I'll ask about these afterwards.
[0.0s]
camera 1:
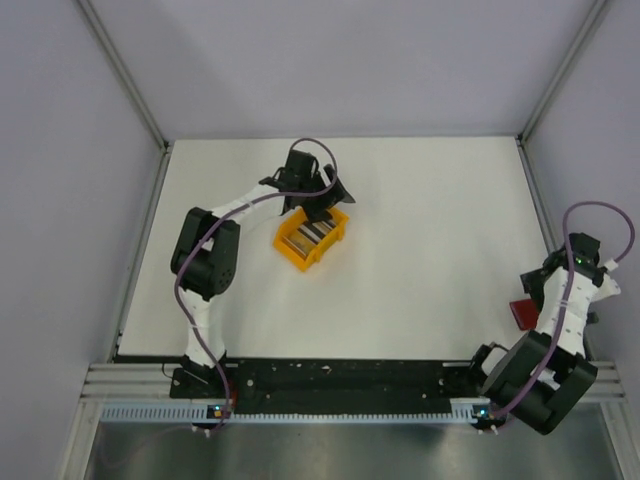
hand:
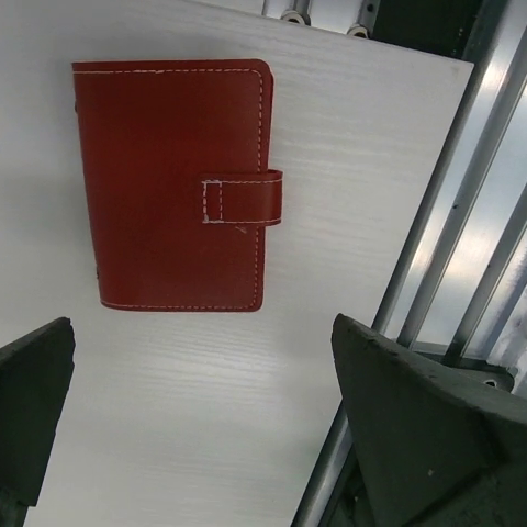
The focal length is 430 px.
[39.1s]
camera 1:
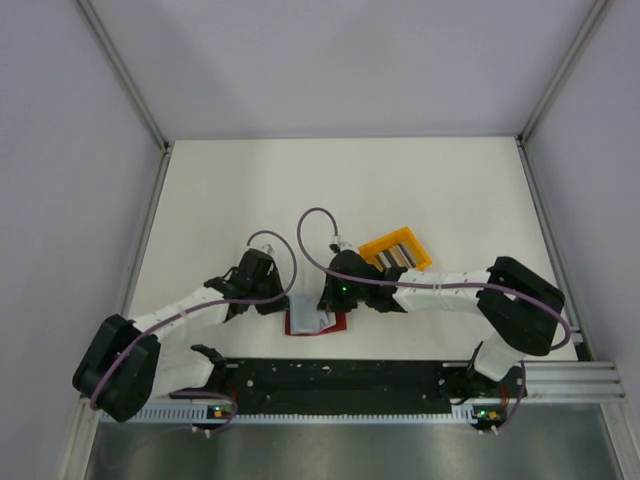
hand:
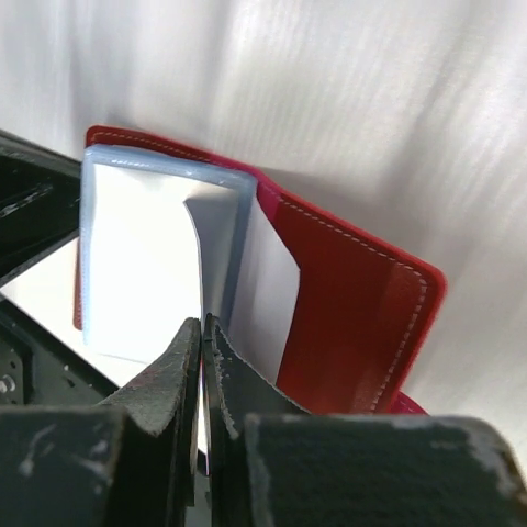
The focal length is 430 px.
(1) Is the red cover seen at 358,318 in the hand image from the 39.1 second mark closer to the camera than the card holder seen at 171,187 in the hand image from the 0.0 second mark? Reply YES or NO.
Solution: YES.
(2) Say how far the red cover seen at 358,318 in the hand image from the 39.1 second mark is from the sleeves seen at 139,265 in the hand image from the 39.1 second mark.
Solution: Approximately 89 millimeters.
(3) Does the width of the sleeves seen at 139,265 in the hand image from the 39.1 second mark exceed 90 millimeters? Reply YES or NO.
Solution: NO.
